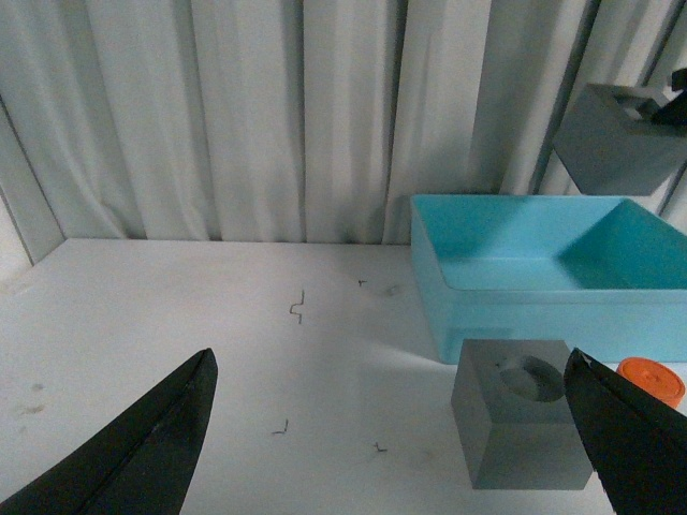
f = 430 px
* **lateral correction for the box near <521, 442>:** right
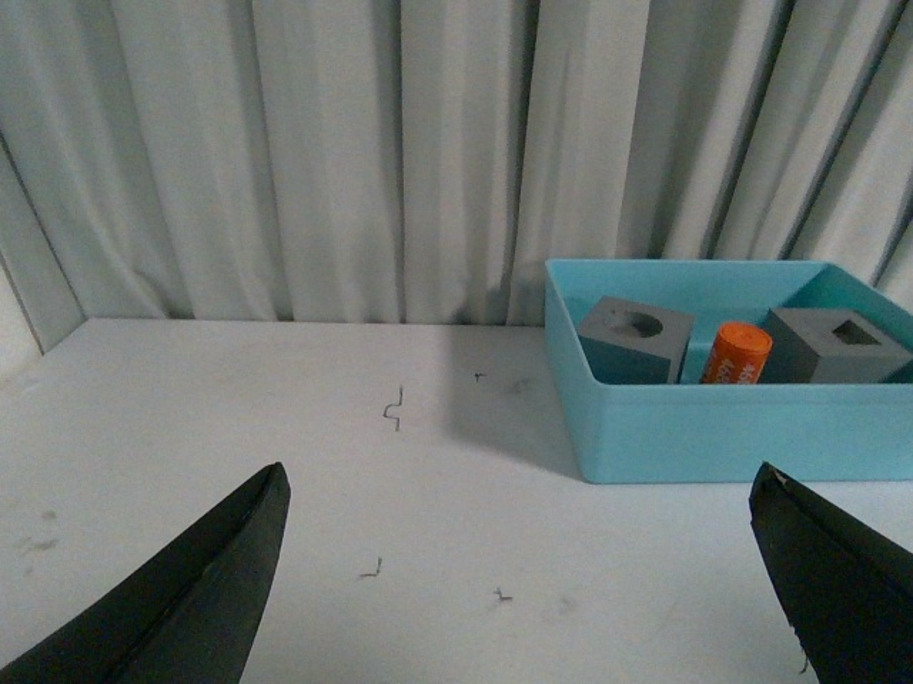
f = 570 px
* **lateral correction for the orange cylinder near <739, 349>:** right
